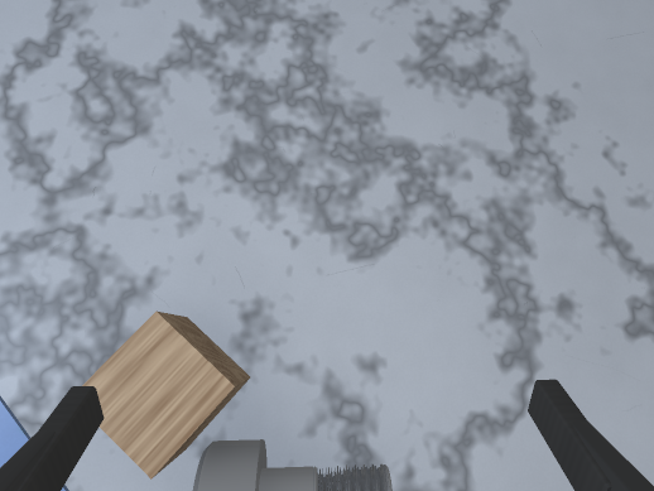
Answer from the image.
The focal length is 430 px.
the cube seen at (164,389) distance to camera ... 5 in.
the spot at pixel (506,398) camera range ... 7 in.
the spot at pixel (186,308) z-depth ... 7 in.
